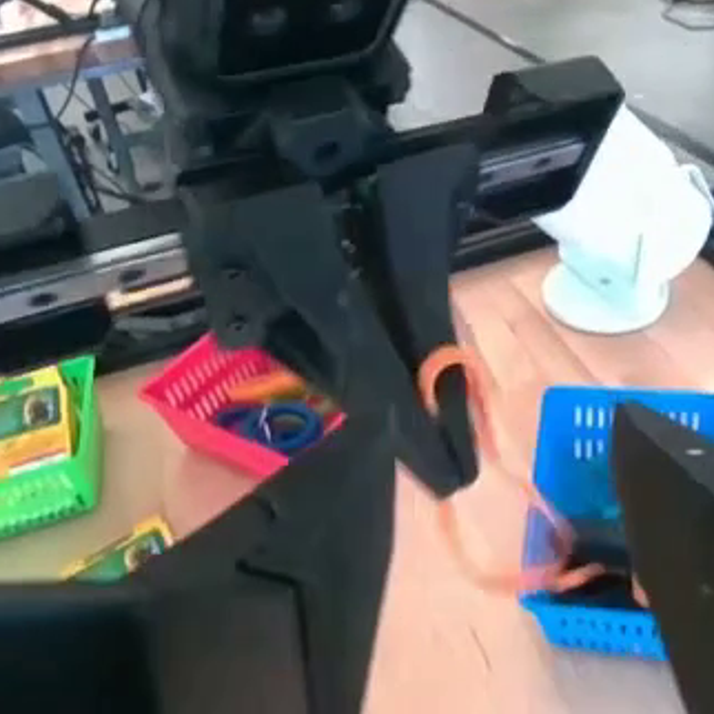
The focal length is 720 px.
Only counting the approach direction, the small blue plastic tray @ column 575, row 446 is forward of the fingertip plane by 12.1 inches.
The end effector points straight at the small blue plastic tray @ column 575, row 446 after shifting 2.9 inches to the right and 7.4 inches down.
